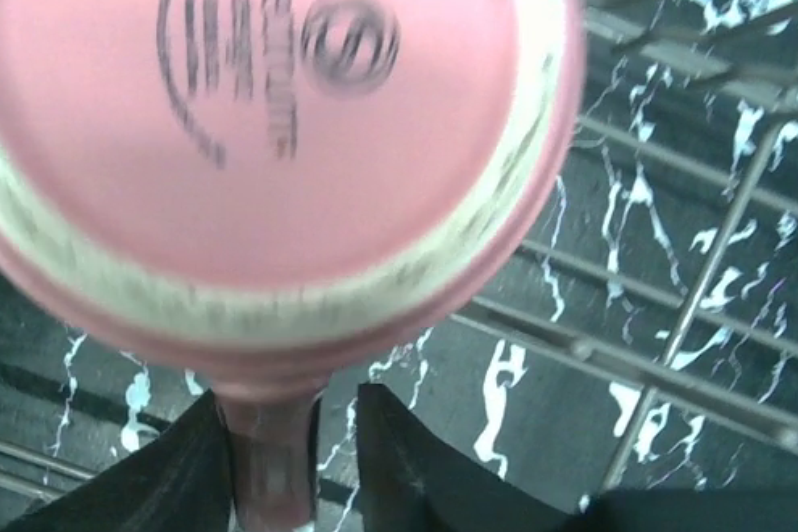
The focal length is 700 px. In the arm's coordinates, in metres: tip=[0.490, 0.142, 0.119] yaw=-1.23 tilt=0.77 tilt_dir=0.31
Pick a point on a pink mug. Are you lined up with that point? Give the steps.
Pink mug: pixel (249, 94)
Where the gripper would land if lowered straight down: (295, 398)
Error right in the picture ≈ -0.007 m
Error up in the picture ≈ 0.051 m
Picture right, in the arm's axes = (cos(yaw), sin(yaw)) = (cos(-1.23), sin(-1.23)) = (0.334, -0.942)
Picture up, in the arm's axes = (-sin(yaw), cos(yaw)) = (0.942, 0.334)
Move = error right * picture right + error up * picture up = -0.007 * (0.334, -0.942) + 0.051 * (0.942, 0.334) = (0.046, 0.024) m
New position = tip + move = (0.490, 0.142) + (0.046, 0.024) = (0.536, 0.166) m
Distance to move = sqrt(0.046^2 + 0.024^2) = 0.052 m
Lined up (within 0.02 m)? 0.052 >= 0.02, so no
